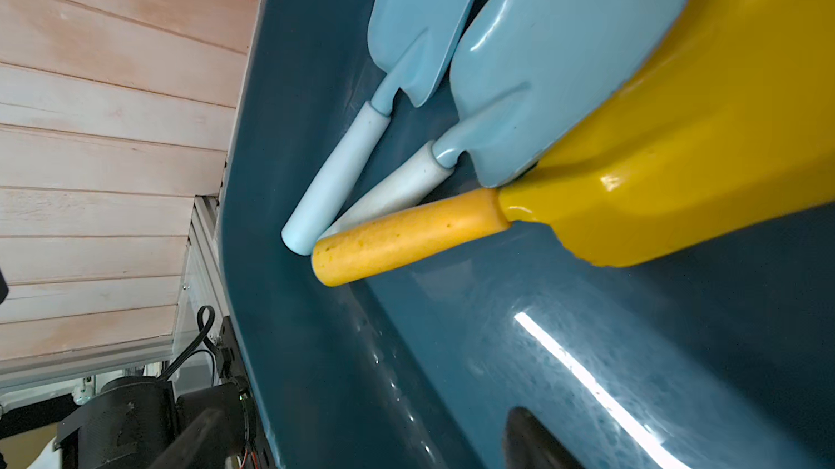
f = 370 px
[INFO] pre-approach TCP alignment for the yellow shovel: right: 3.5 inches, then up: 2.7 inches
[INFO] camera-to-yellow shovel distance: 3.3 inches
